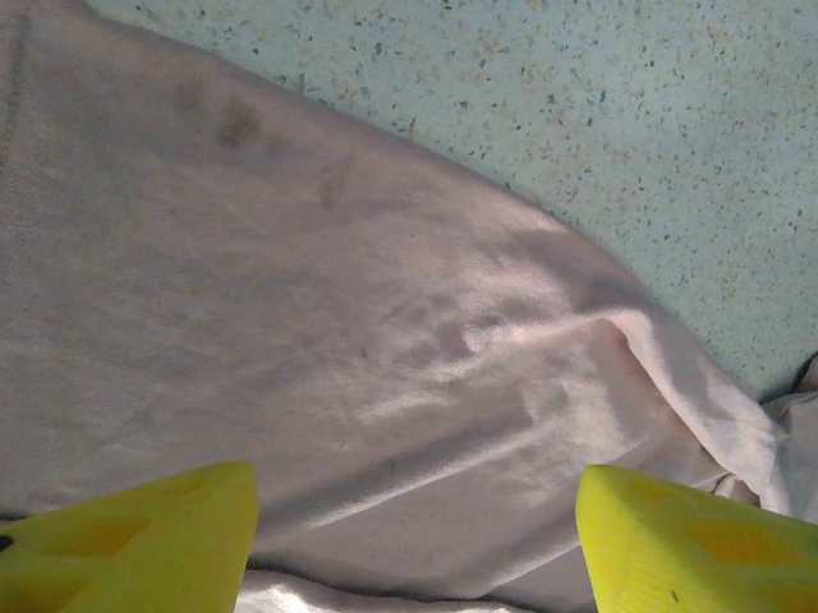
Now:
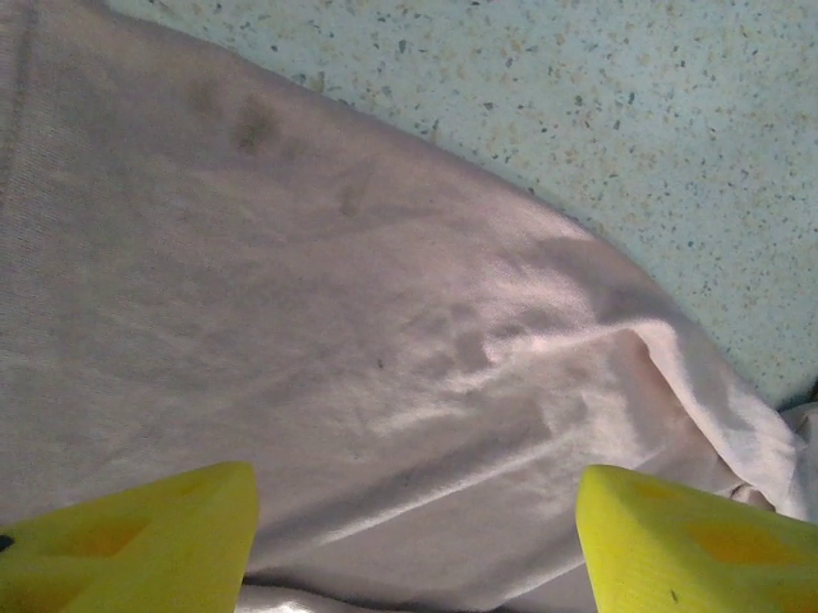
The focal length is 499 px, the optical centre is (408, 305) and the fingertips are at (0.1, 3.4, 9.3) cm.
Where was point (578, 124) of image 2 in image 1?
[551, 122]
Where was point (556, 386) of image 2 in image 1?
[537, 375]
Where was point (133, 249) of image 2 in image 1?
[123, 242]
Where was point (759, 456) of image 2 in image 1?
[741, 445]
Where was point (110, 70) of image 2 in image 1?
[100, 73]
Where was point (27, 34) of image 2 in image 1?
[21, 39]
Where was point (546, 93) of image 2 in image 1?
[519, 92]
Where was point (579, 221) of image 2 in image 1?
[555, 215]
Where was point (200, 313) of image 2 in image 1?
[187, 303]
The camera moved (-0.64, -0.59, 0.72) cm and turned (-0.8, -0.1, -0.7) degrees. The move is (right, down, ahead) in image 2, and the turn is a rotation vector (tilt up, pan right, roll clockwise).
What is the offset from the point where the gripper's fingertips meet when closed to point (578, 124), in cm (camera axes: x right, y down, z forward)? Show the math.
Match in image 1: (551, 122)
Lens distortion: small
Corrected for the turn = (551, 122) rotated by (0.8, 0.1, 0.7) degrees = (555, 116)
Parallax in x = 555 - 578 = -23 px
Pixels from centre = 555 - 408 = 147 px
Depth = (focal length * move right - pixels from centre * move ahead) / parallax = (499 * (-0.64) - 147 * 0.72) / (-23) = (-319.36 - 105.84) / (-23) = -425.2 / (-23) = 18.5 cm
Right of the camera = (x - centre x) * depth / focal length = (578 - 408) * 18.5 / 499 = 6.3 cm
Down from the camera = (y - centre y) * depth / focal length = (124 - 305) * 18.5 / 499 = -6.7 cm
From the fingertips = (right, down, depth) - fingertips = (6.3, -6.7, 18.5) - (0.1, 3.4, 9.3) = (6.2, -10.1, 9.2) cm
Would closing now pinch that exact spot? no
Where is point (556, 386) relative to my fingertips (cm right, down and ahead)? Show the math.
Match in image 1: (537, 375)
Lens distortion: small
Corrected for the turn = (537, 375) rotated by (0.8, 0.1, 0.7) degrees = (537, 370)
Parallax in x = 537 - 556 = -19 px
Pixels from centre = 537 - 408 = 129 px
Depth = (focal length * move right - pixels from centre * move ahead) / parallax = (499 * (-0.64) - 129 * 0.72) / (-19) = (-319.36 - 92.88) / (-19) = -412.24 / (-19) = 21.7 cm
Right of the camera = (x - centre x) * depth / focal length = (556 - 408) * 21.7 / 499 = 6.4 cm
Down from the camera = (y - centre y) * depth / focal length = (386 - 305) * 21.7 / 499 = 3.5 cm
From the fingertips = (right, down, depth) - fingertips = (6.4, 3.5, 21.7) - (0.1, 3.4, 9.3) = (6.3, 0.1, 12.4) cm
Would closing now pinch that exact spot? no
